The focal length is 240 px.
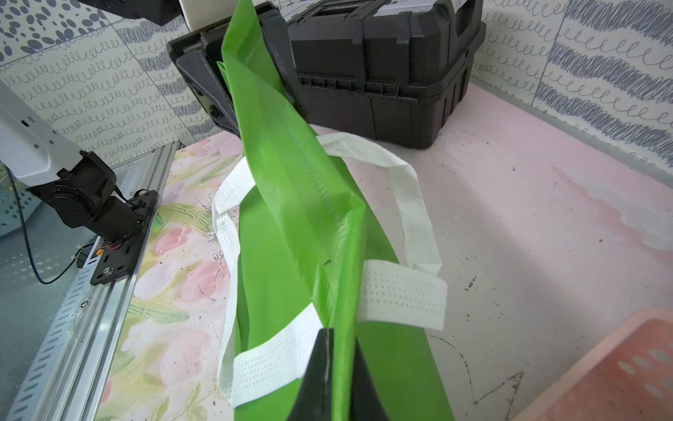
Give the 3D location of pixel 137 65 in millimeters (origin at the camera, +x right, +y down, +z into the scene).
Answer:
(-456, -305, 547)

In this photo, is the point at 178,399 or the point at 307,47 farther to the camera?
the point at 307,47

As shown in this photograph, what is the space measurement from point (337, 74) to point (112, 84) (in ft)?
1.83

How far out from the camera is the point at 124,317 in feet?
1.13

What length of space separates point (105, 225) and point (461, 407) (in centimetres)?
56.2

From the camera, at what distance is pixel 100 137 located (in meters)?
0.62

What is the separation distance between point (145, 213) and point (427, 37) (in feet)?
1.86

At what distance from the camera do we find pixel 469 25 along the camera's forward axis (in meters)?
0.34

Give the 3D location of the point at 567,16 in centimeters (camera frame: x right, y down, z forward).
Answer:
(33.3, -24.9, 33.3)

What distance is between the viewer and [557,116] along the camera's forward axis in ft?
1.29

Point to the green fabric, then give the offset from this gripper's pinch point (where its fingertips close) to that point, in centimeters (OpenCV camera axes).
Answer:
[302, 226], offset (-1.4, -4.2, 0.9)

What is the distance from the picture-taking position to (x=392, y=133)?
412 mm

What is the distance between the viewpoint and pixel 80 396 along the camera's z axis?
288 mm

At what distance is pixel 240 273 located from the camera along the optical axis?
0.18 m

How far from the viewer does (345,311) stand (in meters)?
0.08

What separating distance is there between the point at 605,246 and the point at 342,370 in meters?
0.34

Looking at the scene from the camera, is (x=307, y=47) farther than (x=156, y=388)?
Yes

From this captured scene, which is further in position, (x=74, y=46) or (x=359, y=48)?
(x=74, y=46)
